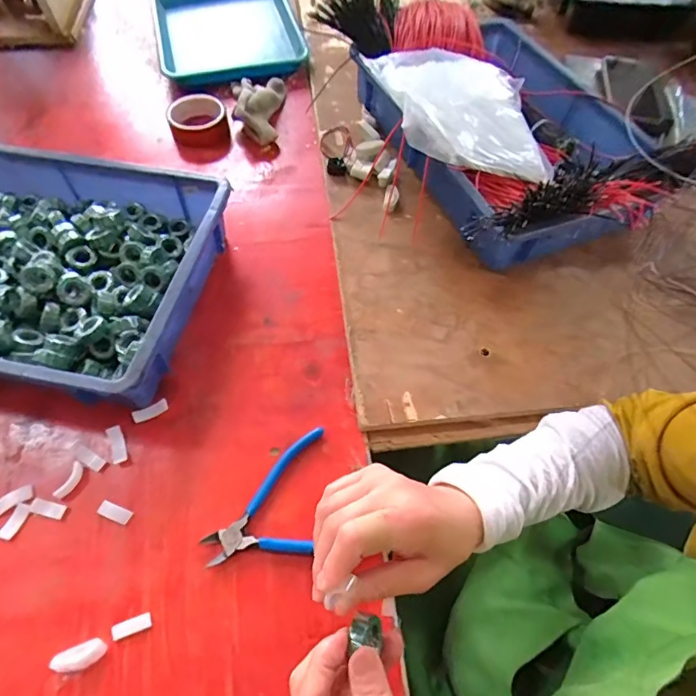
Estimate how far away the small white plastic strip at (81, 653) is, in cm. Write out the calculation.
Opposite edges: (50, 669), (107, 645)
Real size ≈ 4.9 cm
Size in the image = √((107 − 50)² + (669 − 645)²) = 62 px
Focal length ≈ 450 px
Depth = focal length × real size ÷ size in the image = 450 × 4.9 ÷ 62 = 35.6 cm
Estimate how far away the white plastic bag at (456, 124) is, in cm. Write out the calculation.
Opposite edges: (359, 55), (551, 177)
Real size ≈ 29.5 cm
Size in the image = √((551 − 359)² + (177 − 55)²) = 227 px
Depth = focal length × real size ÷ size in the image = 450 × 29.5 ÷ 227 = 58.5 cm
